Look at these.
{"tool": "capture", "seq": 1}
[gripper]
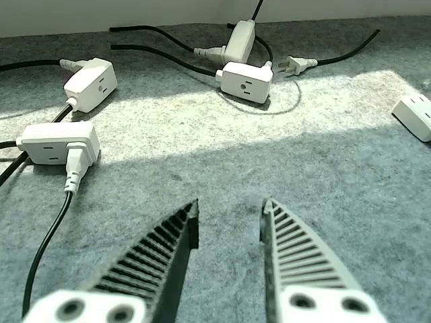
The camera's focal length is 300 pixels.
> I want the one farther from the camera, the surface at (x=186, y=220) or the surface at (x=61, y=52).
surface at (x=61, y=52)
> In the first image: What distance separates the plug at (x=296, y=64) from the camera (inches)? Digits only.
14.1
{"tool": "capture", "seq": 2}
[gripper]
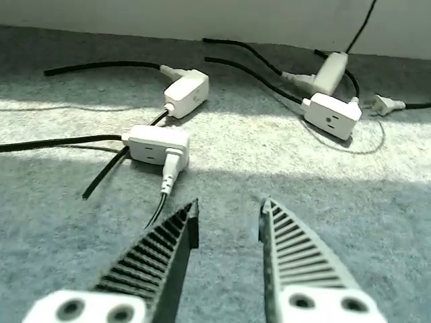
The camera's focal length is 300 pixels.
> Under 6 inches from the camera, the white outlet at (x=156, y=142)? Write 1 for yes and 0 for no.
0
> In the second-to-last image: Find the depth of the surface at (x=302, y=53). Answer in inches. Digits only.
15.6
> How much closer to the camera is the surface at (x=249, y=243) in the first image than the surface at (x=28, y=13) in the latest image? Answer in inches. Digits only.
6.0
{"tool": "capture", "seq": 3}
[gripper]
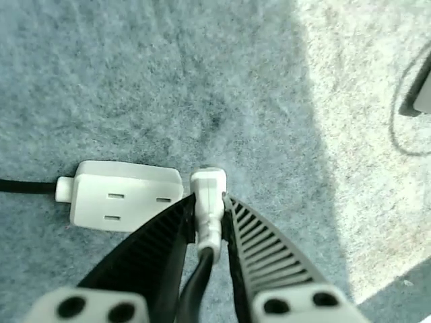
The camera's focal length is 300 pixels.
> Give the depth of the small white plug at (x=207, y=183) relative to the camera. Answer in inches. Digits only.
5.0
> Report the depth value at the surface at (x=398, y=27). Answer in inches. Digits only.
6.8
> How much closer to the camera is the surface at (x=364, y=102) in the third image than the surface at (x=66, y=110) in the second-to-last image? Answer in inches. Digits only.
4.1
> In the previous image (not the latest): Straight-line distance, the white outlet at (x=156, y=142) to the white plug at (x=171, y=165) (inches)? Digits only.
0.9
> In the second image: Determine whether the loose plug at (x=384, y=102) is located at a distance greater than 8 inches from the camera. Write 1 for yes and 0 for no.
1
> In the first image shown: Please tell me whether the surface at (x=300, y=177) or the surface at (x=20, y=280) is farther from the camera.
surface at (x=300, y=177)
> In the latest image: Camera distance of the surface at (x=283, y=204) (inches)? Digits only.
8.0
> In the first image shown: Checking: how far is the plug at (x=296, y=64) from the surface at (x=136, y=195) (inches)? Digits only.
9.6
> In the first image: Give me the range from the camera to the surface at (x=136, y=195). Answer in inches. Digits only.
9.1
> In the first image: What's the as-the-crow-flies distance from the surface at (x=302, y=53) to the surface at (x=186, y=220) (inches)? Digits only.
13.5
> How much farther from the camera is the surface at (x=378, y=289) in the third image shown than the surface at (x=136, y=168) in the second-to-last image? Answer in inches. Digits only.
2.0
